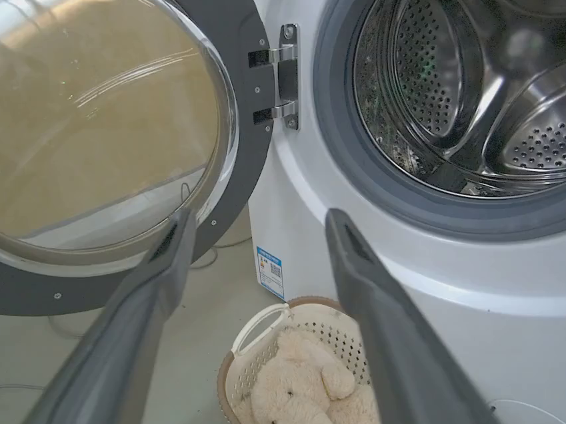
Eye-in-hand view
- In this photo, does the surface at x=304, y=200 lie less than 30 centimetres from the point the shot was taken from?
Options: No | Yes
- No
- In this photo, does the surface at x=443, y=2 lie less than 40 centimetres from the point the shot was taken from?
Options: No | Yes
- No
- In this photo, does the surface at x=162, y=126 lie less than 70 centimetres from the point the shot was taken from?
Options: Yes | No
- Yes
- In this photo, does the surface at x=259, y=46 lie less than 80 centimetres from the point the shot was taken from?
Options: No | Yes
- Yes
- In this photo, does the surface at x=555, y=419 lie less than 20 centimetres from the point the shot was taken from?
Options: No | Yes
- No
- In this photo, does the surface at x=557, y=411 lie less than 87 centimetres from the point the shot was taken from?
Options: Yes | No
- Yes
